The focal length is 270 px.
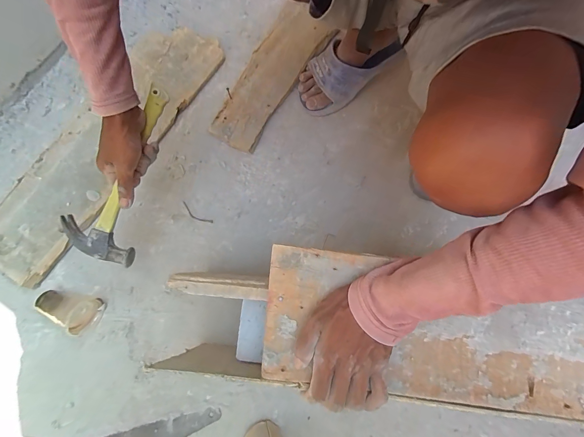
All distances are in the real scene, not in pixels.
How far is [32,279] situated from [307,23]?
0.750m

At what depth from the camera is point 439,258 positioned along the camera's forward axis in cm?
26.6

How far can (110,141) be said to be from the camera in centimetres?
38.4

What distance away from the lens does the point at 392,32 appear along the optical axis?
52.4 centimetres

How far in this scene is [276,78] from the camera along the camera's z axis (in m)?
0.579

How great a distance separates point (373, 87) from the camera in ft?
1.916

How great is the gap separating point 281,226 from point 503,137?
406 millimetres

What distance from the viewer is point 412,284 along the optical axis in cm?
26.8

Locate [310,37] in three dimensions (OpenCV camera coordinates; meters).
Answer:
(0.040, -0.390, 0.593)

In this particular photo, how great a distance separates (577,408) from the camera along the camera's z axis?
0.316 metres

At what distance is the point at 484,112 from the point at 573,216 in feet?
0.336

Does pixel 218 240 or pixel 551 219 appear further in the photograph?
pixel 218 240

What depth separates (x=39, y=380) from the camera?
1.611ft

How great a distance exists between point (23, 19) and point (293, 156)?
1.867 feet

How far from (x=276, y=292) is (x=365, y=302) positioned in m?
0.111

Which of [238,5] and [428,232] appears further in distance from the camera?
[238,5]

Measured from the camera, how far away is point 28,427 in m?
0.475

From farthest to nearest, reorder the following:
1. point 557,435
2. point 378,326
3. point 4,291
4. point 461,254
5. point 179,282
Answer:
point 4,291 → point 557,435 → point 179,282 → point 378,326 → point 461,254

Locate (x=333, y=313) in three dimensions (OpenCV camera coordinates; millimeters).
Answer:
(47, 106, 307)

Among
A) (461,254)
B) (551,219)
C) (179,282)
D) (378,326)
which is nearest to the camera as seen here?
(551,219)

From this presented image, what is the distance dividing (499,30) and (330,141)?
349 millimetres

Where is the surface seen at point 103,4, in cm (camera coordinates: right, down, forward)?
(-21.7, -24.5, 31.5)
